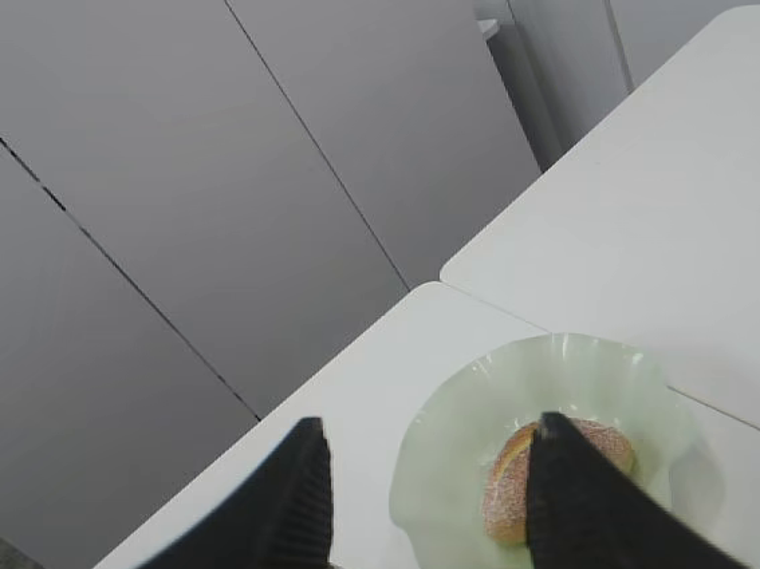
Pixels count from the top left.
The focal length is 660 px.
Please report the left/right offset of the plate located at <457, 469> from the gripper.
0.032 m right
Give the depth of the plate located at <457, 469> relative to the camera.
about 0.531 m
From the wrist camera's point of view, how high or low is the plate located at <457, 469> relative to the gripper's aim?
0.274 m down
